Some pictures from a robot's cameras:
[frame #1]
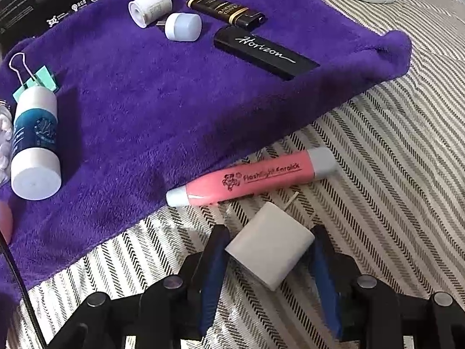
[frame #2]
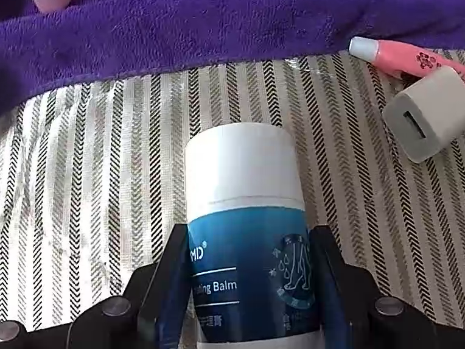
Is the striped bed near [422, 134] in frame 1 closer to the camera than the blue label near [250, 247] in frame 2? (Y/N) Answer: N
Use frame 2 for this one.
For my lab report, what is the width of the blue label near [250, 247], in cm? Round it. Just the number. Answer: 3
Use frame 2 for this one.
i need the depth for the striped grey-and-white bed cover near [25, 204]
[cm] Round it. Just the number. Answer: 13
